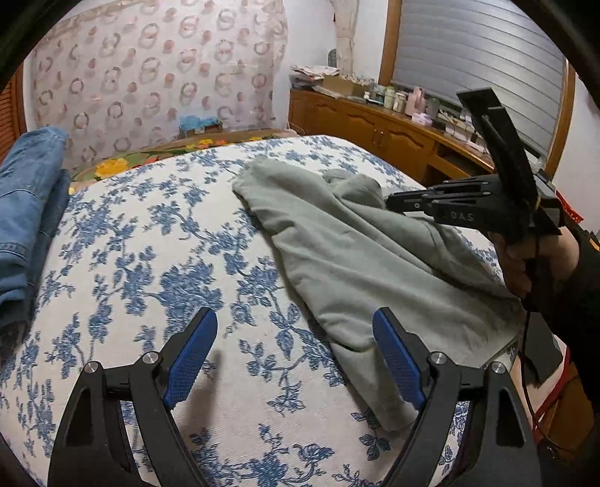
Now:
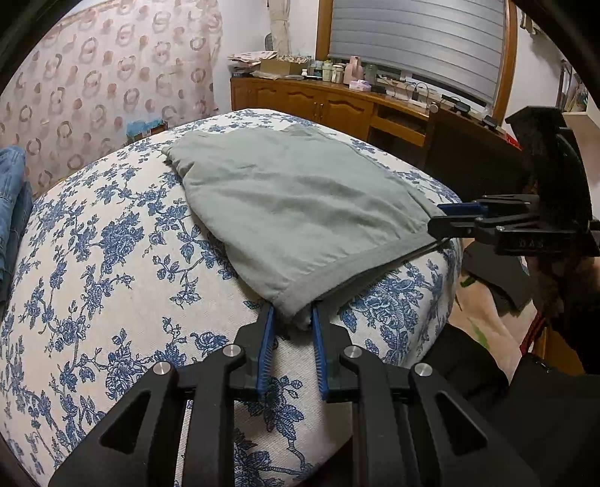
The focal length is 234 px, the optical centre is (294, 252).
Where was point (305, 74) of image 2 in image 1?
[367, 97]
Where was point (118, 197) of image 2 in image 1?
[180, 229]
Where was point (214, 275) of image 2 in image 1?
[320, 379]
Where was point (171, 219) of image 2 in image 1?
[259, 288]
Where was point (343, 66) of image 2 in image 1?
[406, 95]
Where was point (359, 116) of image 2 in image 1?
[418, 152]
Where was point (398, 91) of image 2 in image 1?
[457, 130]
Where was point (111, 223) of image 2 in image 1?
[174, 269]
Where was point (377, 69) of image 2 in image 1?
[440, 104]
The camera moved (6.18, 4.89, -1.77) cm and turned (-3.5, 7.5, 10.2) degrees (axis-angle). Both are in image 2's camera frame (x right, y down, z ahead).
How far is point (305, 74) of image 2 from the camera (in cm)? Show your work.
Same point in image 1: (367, 97)
Lens distortion: too large to triangulate
Depth by eye ≈ 141.1 cm
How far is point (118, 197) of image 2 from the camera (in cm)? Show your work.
Same point in image 1: (180, 229)
Lens distortion: too large to triangulate
Depth by eye ≈ 19.6 cm
